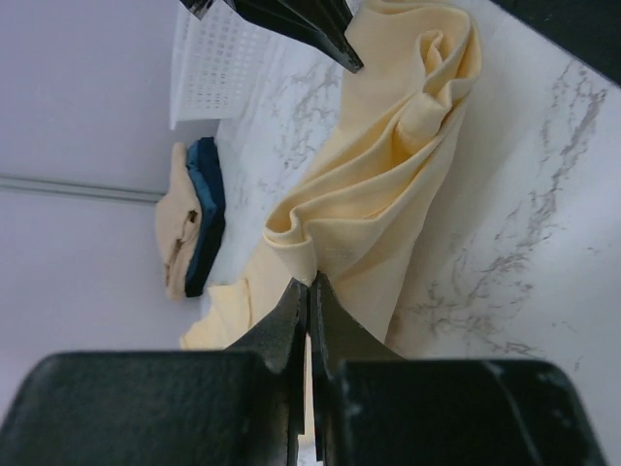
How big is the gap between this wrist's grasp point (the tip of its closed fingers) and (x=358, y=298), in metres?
0.024

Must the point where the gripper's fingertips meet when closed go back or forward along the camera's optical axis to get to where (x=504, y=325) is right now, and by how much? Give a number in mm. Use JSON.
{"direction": "forward", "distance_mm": 29}

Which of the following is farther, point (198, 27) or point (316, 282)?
point (198, 27)

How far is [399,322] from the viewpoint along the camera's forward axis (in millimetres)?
244

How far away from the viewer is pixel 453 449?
0.029 meters

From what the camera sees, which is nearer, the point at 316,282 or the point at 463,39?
the point at 316,282

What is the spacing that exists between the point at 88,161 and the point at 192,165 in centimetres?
27.8

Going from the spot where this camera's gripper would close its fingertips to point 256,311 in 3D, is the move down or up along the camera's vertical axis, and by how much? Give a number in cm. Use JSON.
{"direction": "down", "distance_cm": 7.6}

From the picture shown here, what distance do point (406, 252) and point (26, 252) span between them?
808mm

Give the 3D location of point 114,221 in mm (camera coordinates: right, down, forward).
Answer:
(-453, -29, 851)

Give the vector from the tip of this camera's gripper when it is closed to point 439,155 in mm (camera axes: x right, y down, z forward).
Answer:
(54, -53, 14)

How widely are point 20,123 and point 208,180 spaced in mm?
386

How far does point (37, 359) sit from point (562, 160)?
75.2 centimetres

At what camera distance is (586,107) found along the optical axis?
15.3 cm

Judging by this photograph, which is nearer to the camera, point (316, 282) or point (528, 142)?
point (316, 282)

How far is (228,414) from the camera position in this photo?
0.102 feet

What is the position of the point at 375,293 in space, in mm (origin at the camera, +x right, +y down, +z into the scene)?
(26, 26, 166)

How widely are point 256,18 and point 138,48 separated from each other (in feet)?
1.926

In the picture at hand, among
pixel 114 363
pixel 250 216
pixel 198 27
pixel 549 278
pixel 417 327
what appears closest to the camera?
pixel 114 363

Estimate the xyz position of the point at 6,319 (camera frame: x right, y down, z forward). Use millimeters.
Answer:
(-517, 142, 627)

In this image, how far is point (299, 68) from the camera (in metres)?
0.419

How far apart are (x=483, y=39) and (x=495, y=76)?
0.025 metres

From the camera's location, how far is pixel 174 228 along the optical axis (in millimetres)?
693

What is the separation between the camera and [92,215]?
837mm

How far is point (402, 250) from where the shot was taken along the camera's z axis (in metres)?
0.168

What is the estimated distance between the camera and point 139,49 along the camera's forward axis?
0.686 meters

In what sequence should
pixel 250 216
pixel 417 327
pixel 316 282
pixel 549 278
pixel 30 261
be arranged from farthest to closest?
pixel 30 261, pixel 250 216, pixel 417 327, pixel 549 278, pixel 316 282
